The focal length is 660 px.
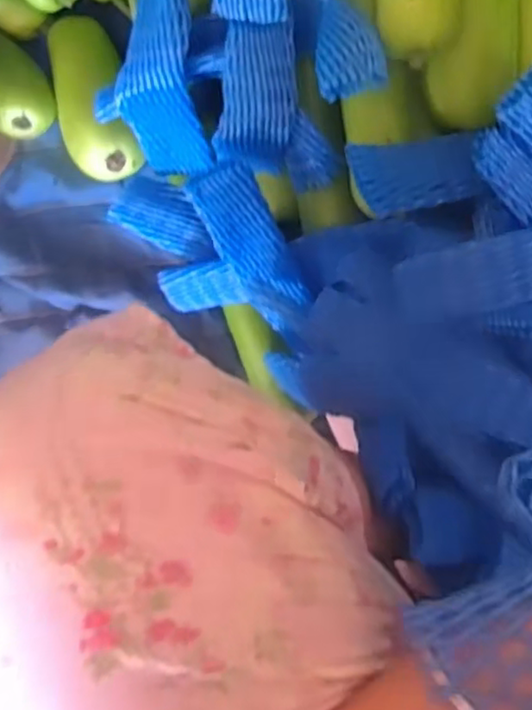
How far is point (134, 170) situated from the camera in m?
0.58

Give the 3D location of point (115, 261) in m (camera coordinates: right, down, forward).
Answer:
(-0.143, -0.095, 0.633)

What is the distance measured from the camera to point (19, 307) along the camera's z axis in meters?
0.67

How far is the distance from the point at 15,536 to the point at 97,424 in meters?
0.05

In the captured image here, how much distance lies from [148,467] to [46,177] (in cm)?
42.5

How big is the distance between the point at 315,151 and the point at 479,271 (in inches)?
5.90

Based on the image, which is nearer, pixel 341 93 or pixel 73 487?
pixel 73 487

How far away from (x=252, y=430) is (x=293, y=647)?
9.2cm

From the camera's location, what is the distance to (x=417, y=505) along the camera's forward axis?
1.405ft

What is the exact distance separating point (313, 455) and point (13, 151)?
439mm

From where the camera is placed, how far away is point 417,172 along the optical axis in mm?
425

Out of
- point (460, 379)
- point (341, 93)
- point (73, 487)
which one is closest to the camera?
point (73, 487)

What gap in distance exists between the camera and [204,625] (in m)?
0.30

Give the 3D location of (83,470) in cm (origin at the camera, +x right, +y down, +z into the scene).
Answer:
(-7.0, 4.1, 27.6)

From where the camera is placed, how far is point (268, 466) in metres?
0.32

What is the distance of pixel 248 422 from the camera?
13.34 inches

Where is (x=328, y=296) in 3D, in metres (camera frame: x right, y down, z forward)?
(0.045, -0.045, 0.464)

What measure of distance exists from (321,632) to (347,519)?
0.07 metres

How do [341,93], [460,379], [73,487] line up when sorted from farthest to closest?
[460,379], [341,93], [73,487]

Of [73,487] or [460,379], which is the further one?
[460,379]

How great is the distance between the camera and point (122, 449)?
28.0 centimetres

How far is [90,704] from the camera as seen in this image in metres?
0.30
